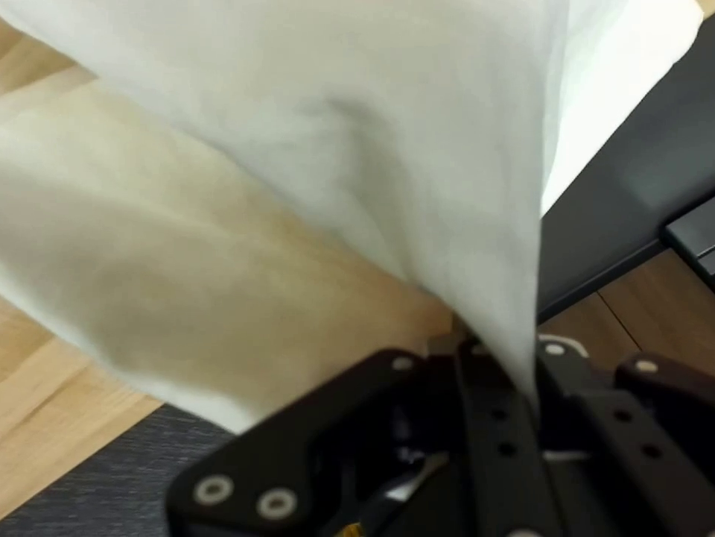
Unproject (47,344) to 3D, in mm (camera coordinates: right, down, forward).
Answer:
(-169, 42, 310)

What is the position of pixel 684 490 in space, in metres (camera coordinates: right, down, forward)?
(0.045, 0.031, 0.073)

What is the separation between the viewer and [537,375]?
4.66 inches

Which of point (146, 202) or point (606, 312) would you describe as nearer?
point (146, 202)

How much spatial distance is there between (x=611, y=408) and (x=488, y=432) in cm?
2.5

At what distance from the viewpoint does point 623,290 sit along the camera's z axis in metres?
2.11

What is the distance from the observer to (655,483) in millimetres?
75

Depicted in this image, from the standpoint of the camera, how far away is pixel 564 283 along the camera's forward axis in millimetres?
2151

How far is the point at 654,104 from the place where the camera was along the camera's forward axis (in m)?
1.57

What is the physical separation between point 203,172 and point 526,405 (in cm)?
14.8

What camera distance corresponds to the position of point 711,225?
1.98m

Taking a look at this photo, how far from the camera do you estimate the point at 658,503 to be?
0.07m

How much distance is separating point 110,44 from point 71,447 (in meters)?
0.30

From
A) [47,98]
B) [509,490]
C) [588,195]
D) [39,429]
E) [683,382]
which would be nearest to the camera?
[509,490]

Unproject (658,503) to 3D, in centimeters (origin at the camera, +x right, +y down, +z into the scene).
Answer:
(4.1, 3.2, 7.2)

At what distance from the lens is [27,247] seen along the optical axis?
0.21m

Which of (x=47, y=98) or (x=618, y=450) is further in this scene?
(x=47, y=98)

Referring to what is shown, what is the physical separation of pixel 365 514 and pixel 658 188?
2.10 meters

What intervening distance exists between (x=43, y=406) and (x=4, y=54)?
8.97 inches

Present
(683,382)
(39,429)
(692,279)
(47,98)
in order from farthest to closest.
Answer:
(692,279) → (39,429) → (47,98) → (683,382)

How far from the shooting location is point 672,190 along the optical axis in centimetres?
192.0

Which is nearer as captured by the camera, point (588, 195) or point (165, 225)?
point (165, 225)
